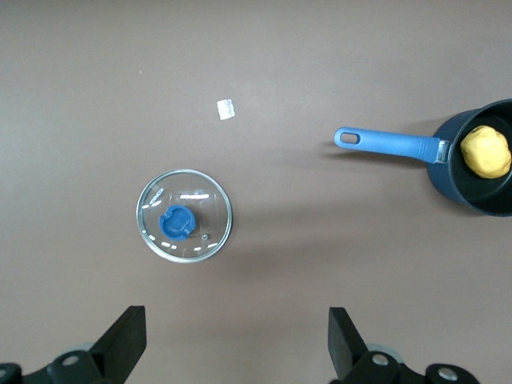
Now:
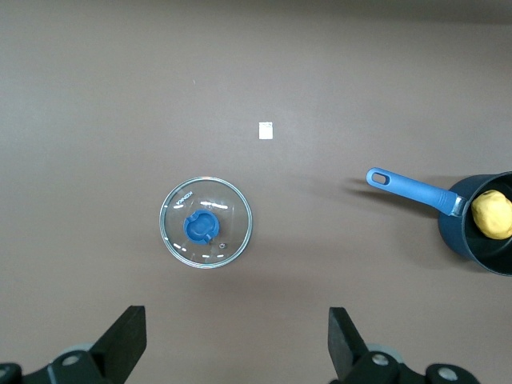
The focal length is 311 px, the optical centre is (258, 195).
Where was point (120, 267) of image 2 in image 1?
[111, 275]
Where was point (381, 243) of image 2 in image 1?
[369, 204]
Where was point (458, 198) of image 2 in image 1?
[441, 142]
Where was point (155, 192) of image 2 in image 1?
[127, 195]
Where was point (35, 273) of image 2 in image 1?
[32, 295]
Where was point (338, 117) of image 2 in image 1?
[299, 78]
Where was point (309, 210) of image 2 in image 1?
[287, 184]
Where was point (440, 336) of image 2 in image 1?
[447, 288]
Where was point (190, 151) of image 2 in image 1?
[153, 146]
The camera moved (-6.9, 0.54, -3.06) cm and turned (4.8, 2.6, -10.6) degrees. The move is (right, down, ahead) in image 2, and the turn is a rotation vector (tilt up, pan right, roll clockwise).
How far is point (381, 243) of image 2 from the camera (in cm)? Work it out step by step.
In image 1: (369, 204)
Lens distortion: small
Without the rotation = (369, 204) rotated by (-4.8, -2.6, 10.6) degrees = (348, 249)
Disparity in x = 348 - 381 = -33 px
Pixels from centre = 348 - 258 = 90 px
Depth = (focal length * move right - pixels from centre * move ahead) / disparity = (311 * (-6.9) - 90 * (-3.06)) / (-33) = (-2145.9 - (-275.4)) / (-33) = -1870.5 / (-33) = 56.7 cm
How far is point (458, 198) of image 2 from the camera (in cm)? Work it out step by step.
In image 1: (441, 142)
Lens distortion: small
Without the rotation = (441, 142) rotated by (-4.8, -2.6, 10.6) degrees = (425, 201)
Disparity in x = 425 - 458 = -33 px
Pixels from centre = 425 - 258 = 167 px
Depth = (focal length * move right - pixels from centre * move ahead) / disparity = (311 * (-6.9) - 167 * (-3.06)) / (-33) = (-2145.9 - (-511.02)) / (-33) = -1634.88 / (-33) = 49.5 cm
